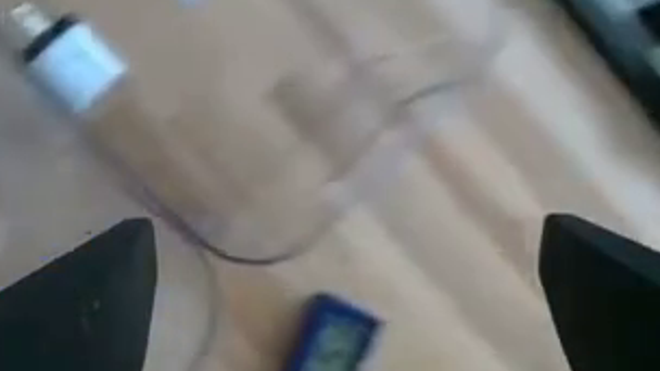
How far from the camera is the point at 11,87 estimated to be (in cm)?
31.1

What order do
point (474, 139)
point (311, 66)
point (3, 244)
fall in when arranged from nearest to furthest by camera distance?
point (3, 244) < point (311, 66) < point (474, 139)

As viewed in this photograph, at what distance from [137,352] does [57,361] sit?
2.6 cm

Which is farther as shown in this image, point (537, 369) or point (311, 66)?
point (537, 369)

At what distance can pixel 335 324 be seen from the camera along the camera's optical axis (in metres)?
0.353

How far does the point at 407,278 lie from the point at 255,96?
12.7 cm

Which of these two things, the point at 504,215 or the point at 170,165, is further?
the point at 504,215

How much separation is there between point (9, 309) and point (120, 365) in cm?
2.1

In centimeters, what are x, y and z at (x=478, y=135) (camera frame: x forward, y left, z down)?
(41.1, -8.6, -3.0)

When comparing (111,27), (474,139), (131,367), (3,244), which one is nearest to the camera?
(131,367)

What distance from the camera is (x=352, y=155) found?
0.378 meters

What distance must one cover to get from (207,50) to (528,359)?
247 millimetres

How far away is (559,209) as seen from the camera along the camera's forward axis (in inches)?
16.91

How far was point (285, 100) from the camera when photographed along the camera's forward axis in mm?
365

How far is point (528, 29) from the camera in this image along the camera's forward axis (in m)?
0.435

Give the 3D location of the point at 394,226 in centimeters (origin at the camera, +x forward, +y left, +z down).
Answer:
(38.3, -3.4, 2.1)

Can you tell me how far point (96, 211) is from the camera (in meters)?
0.322

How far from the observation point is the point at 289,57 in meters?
0.368

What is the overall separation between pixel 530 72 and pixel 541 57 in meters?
0.014

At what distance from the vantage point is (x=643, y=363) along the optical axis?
85mm

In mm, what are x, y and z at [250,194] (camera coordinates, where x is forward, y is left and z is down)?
(353, 40, 4)

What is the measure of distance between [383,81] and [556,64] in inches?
4.90
